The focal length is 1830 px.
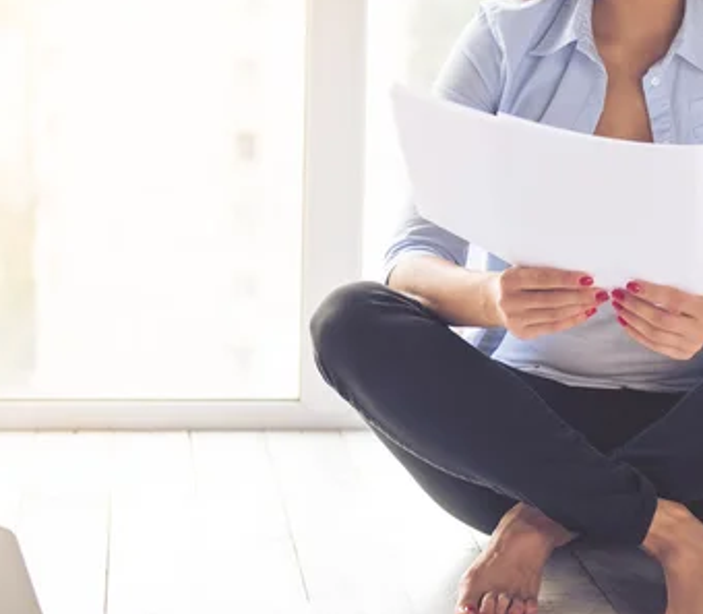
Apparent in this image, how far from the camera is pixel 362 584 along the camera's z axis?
2.24m

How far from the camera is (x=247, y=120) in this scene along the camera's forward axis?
3.16 meters

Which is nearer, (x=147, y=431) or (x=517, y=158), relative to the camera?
(x=517, y=158)

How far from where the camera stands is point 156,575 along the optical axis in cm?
225

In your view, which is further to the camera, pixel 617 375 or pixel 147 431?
pixel 147 431

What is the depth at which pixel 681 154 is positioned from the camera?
1.69 meters

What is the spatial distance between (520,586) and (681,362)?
365 mm

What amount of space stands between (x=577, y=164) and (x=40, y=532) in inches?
41.5

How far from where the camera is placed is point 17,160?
3112 mm

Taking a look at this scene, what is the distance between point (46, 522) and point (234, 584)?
40cm

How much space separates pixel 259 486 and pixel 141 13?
0.86 metres

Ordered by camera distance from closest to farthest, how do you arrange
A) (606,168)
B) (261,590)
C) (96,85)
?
(606,168) < (261,590) < (96,85)

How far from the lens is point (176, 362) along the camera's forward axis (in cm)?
320

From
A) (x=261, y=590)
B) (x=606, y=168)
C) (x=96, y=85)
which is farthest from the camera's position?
(x=96, y=85)

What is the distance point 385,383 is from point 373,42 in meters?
1.16

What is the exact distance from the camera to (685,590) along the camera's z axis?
201 cm

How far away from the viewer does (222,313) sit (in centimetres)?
320

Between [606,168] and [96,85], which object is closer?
[606,168]

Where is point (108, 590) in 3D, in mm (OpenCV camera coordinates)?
(-286, 333, 2181)

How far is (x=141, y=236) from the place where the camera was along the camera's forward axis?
10.3 ft

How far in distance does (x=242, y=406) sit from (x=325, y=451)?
0.23 m

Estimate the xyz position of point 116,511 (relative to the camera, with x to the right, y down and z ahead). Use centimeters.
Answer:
(-33, 29, 258)

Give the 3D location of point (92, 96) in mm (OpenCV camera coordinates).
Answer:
(-438, -356, 3108)
